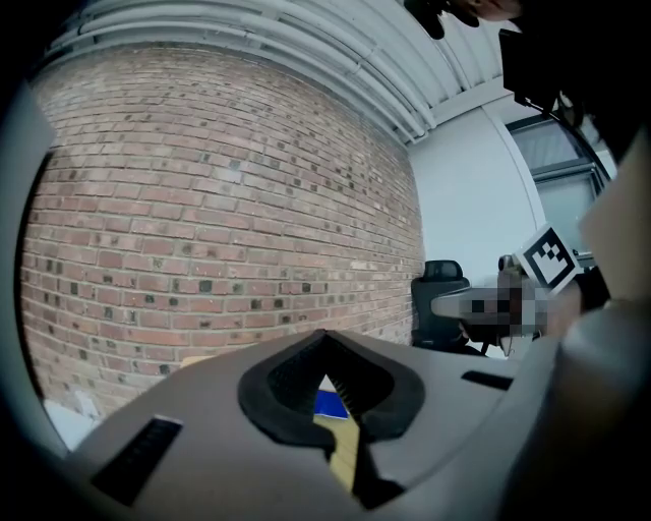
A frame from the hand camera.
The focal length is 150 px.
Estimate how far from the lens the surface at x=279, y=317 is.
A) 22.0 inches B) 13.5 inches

A

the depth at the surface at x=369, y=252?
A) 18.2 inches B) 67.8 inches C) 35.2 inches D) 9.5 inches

C

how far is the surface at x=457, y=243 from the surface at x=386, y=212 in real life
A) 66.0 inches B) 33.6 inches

B

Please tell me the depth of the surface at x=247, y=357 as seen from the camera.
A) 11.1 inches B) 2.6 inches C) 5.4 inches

B

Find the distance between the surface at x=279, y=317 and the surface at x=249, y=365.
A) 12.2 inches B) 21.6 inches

B

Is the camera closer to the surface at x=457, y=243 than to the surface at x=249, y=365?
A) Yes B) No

B

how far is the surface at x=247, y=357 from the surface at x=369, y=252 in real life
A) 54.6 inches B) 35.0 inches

B

